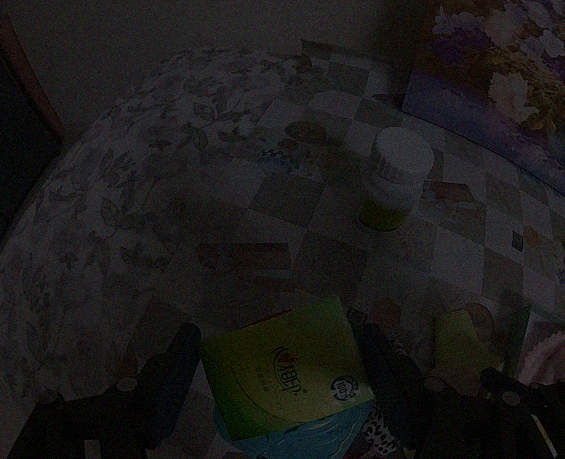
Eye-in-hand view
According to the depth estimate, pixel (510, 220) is 28.2 cm from the camera.
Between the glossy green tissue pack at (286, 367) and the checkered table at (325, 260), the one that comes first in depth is the glossy green tissue pack.
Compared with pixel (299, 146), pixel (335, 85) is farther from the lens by 6.6 cm.
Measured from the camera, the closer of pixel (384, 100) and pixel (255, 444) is pixel (255, 444).
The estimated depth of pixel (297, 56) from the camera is 45.7 cm.
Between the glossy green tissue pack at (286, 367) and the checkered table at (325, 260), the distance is 17.6 cm.
